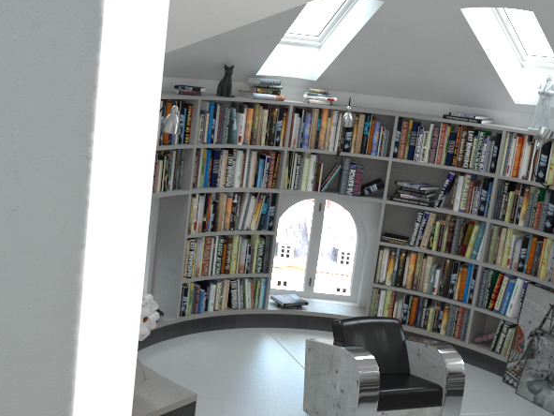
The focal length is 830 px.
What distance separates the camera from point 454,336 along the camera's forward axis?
746 cm

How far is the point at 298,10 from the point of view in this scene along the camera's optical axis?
20.8 feet

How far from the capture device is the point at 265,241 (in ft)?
24.4

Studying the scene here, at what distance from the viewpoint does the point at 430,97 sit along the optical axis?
24.7 ft

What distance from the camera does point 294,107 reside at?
7546 mm

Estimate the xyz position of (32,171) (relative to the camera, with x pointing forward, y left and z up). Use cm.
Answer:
(199, 60, 9)

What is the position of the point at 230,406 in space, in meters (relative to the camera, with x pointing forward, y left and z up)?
(5.84, 0.33, -1.40)

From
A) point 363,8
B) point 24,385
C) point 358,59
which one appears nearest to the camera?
point 24,385

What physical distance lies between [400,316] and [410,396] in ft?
7.31

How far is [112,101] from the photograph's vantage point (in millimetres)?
2027

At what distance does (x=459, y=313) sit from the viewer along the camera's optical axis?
7404 mm

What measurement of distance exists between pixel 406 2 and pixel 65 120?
4790mm

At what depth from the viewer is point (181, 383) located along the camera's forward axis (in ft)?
20.0

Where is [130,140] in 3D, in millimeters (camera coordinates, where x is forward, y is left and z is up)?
(2065, 368, 171)

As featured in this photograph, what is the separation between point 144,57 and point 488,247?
18.6 ft

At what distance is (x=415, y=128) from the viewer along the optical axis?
24.1ft

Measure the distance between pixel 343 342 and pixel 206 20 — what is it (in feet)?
9.06

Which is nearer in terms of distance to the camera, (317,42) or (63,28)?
(63,28)

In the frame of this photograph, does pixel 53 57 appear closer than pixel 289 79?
Yes

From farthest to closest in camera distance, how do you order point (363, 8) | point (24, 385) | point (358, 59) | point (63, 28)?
point (358, 59), point (363, 8), point (24, 385), point (63, 28)

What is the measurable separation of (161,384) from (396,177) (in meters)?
3.96

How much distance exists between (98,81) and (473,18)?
494cm

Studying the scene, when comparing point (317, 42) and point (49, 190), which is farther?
point (317, 42)
